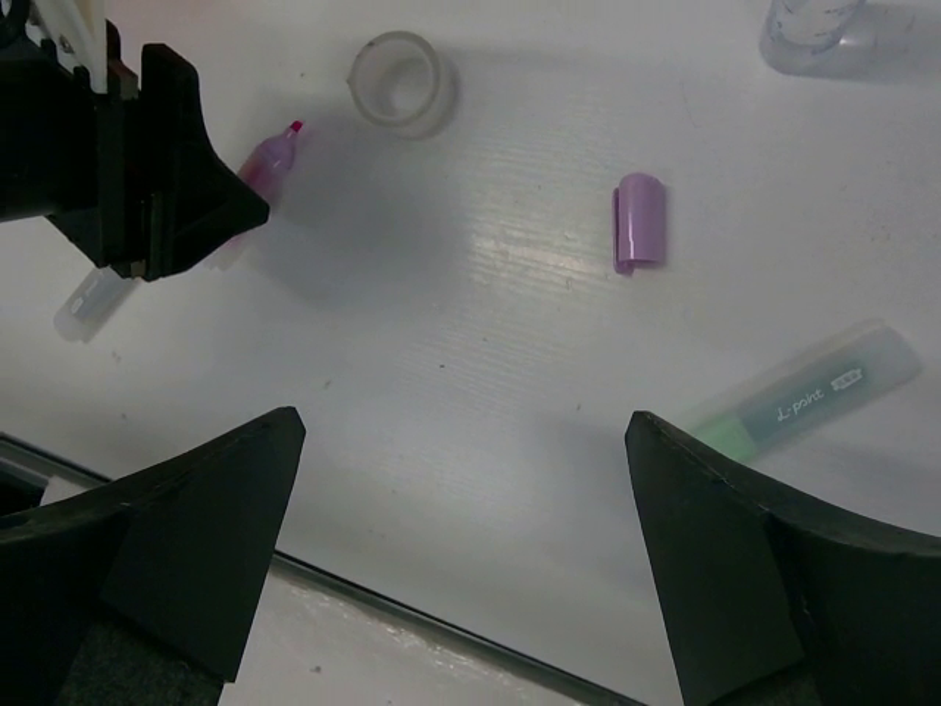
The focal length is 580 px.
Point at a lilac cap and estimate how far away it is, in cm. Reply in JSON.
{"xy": [641, 194], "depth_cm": 26.0}
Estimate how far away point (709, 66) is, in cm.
26.4
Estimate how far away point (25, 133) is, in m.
0.198
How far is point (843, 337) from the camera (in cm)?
25.2
